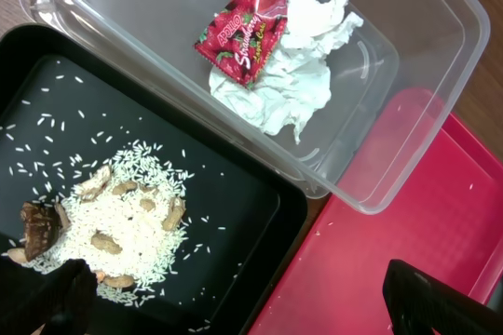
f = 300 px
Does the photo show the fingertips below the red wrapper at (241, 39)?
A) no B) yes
B
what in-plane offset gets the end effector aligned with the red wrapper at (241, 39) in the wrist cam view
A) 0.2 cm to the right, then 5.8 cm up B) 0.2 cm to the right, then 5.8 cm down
A
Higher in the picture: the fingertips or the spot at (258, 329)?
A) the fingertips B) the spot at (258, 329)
A
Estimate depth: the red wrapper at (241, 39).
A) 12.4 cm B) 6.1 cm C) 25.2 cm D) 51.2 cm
C
